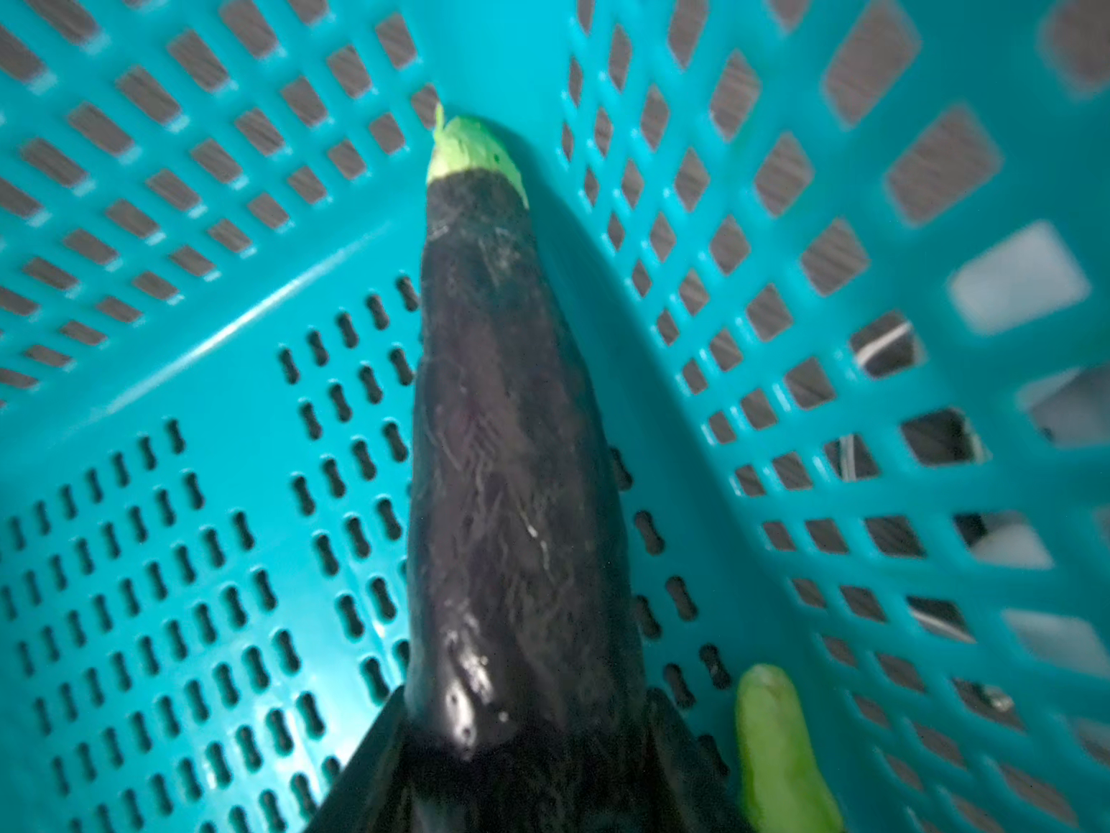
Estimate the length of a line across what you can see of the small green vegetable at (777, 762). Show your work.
Physical size ≈ 1.4 cm
Endpoints: (741, 776), (812, 750)
Size in pixels = sqrt((812 - 741)^2 + (776 - 750)^2) = 76 px
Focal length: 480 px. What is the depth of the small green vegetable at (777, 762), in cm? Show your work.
Distance from the camera = focal length * physical size / size in pixels = 480 * 1.4 / 76 = 8.8 cm
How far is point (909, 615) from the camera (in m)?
0.07
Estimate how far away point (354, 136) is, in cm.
10.4
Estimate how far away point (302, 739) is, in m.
0.12
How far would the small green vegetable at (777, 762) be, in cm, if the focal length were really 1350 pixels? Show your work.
Distance from the camera = focal length * physical size / size in pixels = 1350 * 1.4 / 76 = 24.9 cm
